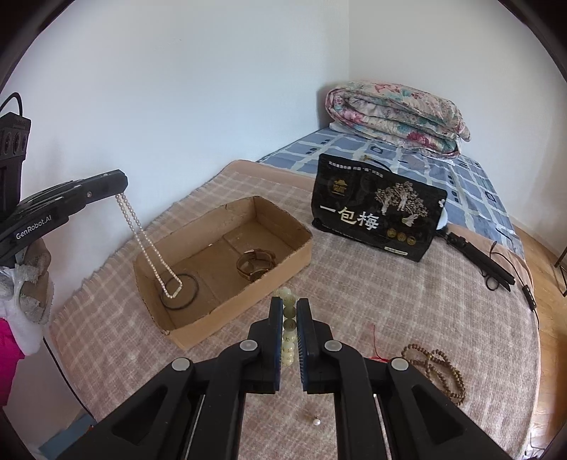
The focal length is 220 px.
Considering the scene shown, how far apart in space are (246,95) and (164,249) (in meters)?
0.540

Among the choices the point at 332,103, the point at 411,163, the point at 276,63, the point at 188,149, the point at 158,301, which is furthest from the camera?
the point at 332,103

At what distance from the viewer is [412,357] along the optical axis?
0.238 metres

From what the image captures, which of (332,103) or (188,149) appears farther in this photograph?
(332,103)

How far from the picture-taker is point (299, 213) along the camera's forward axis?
472 mm

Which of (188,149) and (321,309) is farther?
(188,149)

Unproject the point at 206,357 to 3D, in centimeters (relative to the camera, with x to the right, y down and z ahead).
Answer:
(-10.8, 15.1, 25.4)

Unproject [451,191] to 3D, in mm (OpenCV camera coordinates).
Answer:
(612, -202, 613)

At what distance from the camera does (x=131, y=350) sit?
24.8cm

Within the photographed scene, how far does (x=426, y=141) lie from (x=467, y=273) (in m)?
0.792

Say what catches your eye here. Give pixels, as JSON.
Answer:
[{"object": "pale bead bracelet", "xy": [288, 336]}, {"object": "pearl necklace", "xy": [149, 244]}, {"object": "cardboard box", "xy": [284, 255]}]

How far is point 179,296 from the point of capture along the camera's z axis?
1.032 feet

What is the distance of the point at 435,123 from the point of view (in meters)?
0.710

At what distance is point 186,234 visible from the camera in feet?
1.173

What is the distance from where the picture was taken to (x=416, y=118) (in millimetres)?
755

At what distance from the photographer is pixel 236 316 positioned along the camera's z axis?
0.296 metres

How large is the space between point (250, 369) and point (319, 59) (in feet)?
3.980

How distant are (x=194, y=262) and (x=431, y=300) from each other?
0.421m
